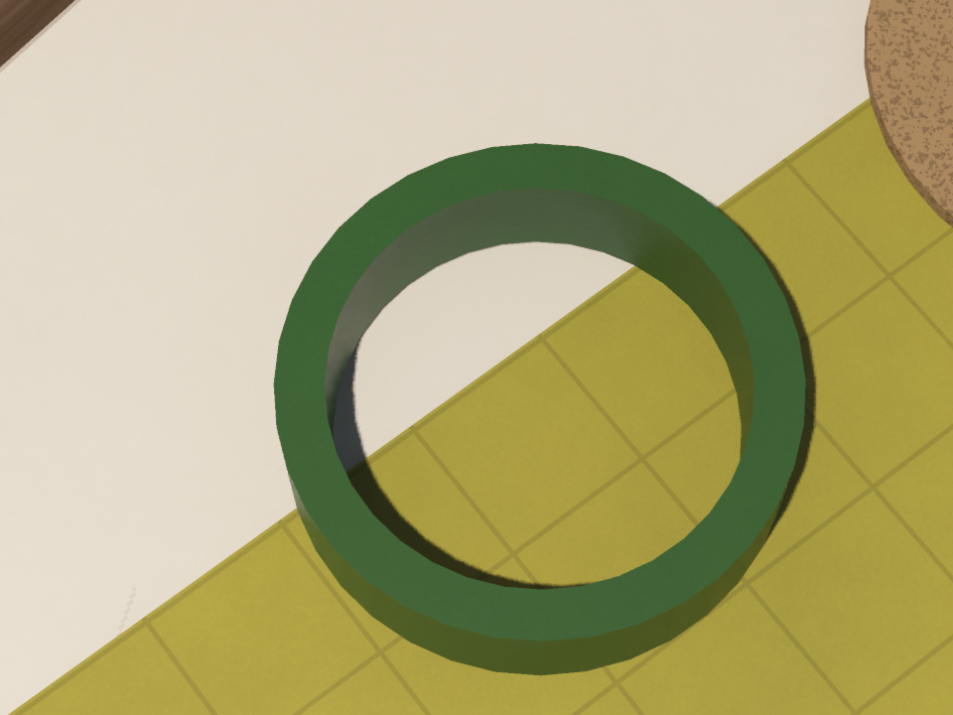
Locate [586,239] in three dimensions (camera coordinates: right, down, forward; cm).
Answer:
(2.1, -2.2, 45.9)

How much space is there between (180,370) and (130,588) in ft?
0.141

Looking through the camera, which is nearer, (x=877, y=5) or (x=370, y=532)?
(x=370, y=532)

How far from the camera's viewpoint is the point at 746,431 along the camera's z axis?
1.434ft

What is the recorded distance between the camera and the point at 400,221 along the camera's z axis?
1.439ft

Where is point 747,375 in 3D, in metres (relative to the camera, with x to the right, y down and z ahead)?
(0.049, 0.003, 0.436)

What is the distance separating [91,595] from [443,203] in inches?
3.78

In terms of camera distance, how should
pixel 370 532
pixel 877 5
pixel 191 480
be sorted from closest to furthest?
pixel 370 532, pixel 191 480, pixel 877 5

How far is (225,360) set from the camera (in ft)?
1.497

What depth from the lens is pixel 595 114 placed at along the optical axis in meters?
0.475

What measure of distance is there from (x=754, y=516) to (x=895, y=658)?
41mm

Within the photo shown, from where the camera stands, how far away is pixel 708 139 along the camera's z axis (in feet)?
1.551

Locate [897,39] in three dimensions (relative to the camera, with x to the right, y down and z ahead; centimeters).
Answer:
(8.3, -6.3, 47.4)

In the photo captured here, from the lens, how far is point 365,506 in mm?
419

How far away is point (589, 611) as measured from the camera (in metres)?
0.412

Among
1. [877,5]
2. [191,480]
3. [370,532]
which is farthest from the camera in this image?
[877,5]

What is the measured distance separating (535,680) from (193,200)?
0.381 ft

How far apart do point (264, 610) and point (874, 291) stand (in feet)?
0.426

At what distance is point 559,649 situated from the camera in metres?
0.416

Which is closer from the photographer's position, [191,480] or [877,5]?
[191,480]

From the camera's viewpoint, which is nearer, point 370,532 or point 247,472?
point 370,532

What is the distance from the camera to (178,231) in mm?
466

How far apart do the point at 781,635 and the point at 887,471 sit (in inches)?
1.48
